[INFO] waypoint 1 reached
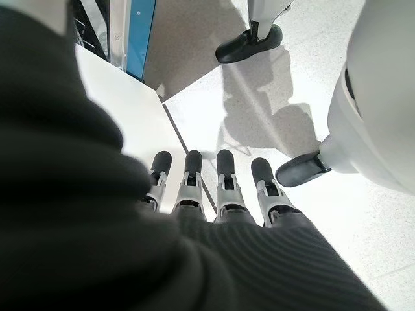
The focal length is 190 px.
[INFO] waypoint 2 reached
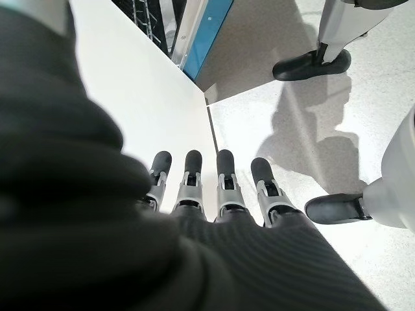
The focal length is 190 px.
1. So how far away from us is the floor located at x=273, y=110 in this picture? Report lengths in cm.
Its depth is about 52.8cm.
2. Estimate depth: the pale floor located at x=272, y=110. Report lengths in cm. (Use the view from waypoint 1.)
The depth is 50.5cm.
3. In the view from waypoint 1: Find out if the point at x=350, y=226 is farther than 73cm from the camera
No.
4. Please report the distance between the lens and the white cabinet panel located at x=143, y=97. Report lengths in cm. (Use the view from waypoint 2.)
Somewhere near 29.4cm.
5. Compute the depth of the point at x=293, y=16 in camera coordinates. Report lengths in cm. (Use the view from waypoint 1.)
I'd estimate 49.5cm.
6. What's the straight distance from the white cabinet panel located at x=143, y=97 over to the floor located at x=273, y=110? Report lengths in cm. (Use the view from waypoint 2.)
Just about 38.3cm.
